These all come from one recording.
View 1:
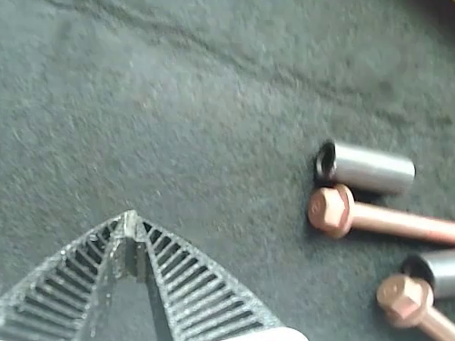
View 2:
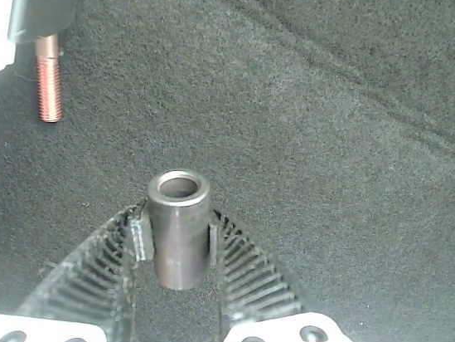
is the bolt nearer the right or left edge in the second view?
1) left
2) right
1
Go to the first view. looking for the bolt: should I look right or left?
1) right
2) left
1
